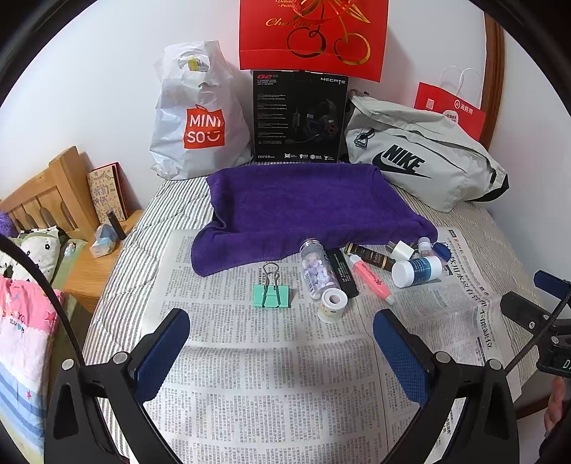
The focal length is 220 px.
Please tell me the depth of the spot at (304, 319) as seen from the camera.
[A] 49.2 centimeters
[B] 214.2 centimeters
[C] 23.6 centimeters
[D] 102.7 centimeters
C

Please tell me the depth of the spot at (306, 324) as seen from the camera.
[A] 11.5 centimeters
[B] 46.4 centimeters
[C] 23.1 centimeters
C

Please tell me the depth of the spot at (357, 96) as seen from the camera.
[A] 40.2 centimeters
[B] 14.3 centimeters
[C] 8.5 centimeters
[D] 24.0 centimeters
A

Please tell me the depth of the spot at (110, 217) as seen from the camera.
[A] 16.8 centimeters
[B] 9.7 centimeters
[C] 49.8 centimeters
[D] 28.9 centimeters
C

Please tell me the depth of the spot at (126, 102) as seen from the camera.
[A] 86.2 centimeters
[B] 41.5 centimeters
B

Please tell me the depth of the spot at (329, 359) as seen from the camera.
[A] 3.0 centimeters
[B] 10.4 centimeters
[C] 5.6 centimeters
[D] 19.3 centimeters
D

